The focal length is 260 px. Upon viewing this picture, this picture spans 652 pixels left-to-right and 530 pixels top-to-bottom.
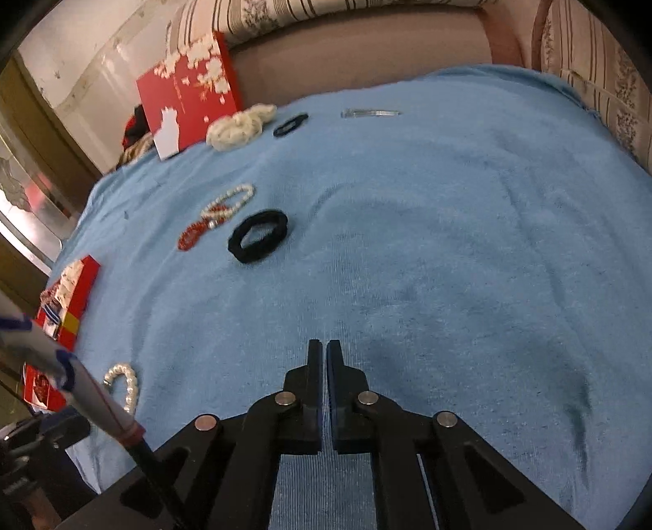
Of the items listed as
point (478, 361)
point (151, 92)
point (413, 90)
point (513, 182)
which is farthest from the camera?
point (151, 92)

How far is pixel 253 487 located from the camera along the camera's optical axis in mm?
39

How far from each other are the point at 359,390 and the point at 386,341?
0.183ft

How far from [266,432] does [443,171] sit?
22.0 centimetres

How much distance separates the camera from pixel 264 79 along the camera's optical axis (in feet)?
1.425

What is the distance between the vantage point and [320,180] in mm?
233

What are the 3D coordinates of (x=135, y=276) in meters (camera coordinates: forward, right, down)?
(0.244, -0.230, 0.011)

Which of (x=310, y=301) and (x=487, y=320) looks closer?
(x=487, y=320)

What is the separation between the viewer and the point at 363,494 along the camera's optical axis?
8.5 cm

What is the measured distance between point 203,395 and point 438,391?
0.475ft

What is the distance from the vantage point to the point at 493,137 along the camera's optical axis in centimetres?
20.2

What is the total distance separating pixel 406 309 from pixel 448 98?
1.086 ft

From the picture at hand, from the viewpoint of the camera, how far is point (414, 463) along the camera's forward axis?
0.150ft

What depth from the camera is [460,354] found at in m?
0.114

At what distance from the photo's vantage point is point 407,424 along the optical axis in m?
0.061

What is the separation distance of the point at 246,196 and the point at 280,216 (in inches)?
2.53

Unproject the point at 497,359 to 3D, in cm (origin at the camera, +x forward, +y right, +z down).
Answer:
(10.4, 9.1, 4.8)

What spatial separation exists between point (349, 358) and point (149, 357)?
0.566 feet

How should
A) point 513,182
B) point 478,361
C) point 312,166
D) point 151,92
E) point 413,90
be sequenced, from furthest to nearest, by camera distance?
1. point 151,92
2. point 413,90
3. point 312,166
4. point 513,182
5. point 478,361

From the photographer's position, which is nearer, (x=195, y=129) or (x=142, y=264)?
(x=142, y=264)

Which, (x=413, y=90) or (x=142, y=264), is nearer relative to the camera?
(x=142, y=264)

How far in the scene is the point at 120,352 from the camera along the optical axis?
0.183 metres

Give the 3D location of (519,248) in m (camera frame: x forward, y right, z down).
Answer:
(0.134, 0.130, -0.013)
